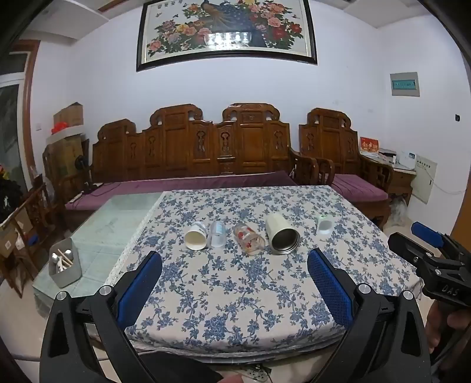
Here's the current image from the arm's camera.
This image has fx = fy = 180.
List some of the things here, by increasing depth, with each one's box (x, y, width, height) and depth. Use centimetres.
- white paper cup: [266, 213, 34, 42]; 51.4 cm
- white paper cup: [184, 221, 24, 29]; 53.7 cm
- clear plastic cup: [207, 221, 19, 27]; 54.8 cm
- clear glass cup: [233, 223, 33, 32]; 56.7 cm
- wooden armchair: [299, 108, 94, 122]; 154.8 cm
- wooden sofa: [59, 103, 260, 127]; 157.8 cm

